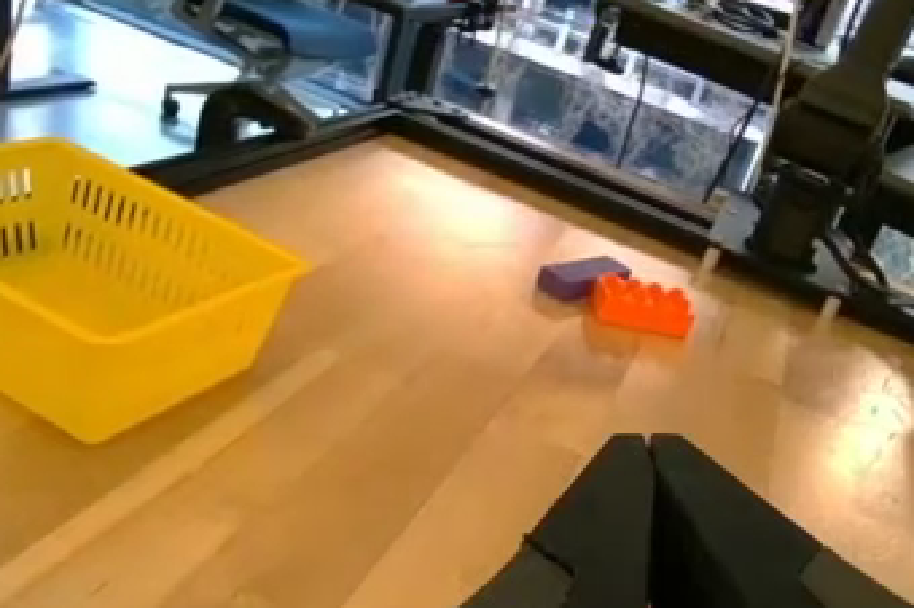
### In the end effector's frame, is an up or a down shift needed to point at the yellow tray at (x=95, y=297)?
down

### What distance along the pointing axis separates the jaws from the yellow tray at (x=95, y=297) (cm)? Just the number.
29.3

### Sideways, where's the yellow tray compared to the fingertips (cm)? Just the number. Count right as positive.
-23.6

